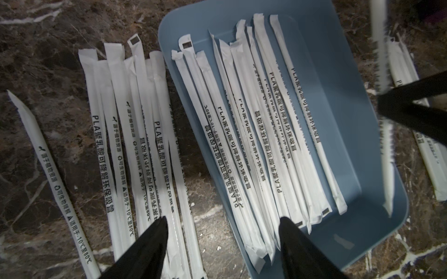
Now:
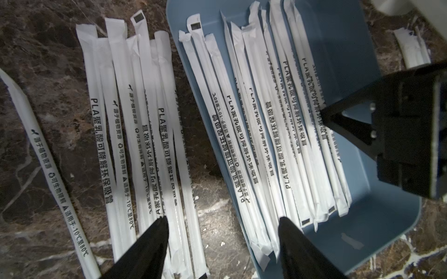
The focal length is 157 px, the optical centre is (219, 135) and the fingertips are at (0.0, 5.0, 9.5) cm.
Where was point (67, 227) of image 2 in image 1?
[72, 236]
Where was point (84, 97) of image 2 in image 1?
[86, 115]
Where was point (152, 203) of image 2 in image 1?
[150, 211]
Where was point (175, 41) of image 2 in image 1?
[167, 59]
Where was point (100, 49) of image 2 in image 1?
[101, 70]
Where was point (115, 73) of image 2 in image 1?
[114, 91]
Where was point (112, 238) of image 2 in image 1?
[114, 245]
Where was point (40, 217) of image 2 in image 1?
[47, 227]
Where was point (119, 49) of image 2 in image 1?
[117, 70]
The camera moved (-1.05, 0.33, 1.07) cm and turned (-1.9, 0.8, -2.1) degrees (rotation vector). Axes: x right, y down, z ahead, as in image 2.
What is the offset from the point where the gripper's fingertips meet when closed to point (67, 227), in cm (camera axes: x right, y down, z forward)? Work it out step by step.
Match in image 1: (72, 236)
Lens distortion: small
Corrected for the turn = (72, 236) rotated by (1.9, -0.8, 2.1) degrees = (67, 225)
Disparity in y = 225 − 227 = -2 px, too small to triangulate
Depth ≈ 14.0 cm
Right of the camera ≈ -13.6 cm
Down from the camera ≈ 7.7 cm
From the fingertips = (right, down, depth) − fingertips = (-13.6, 7.7, 14.0) − (0.0, 5.0, 9.5) = (-13.6, 2.7, 4.5) cm
Is that point where the fingertips would close? no
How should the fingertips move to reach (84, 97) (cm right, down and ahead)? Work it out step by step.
Match in image 1: (86, 115)
Lens distortion: small
Corrected for the turn = (86, 115) rotated by (1.9, -0.8, 2.1) degrees = (82, 104)
Disparity in y = 104 − 97 = 7 px, too small to triangulate
Depth ≈ 14.6 cm
Right of the camera ≈ -12.6 cm
Down from the camera ≈ -3.3 cm
From the fingertips = (right, down, depth) − fingertips = (-12.6, -3.3, 14.6) − (0.0, 5.0, 9.5) = (-12.6, -8.3, 5.1) cm
Is that point where the fingertips would close? no
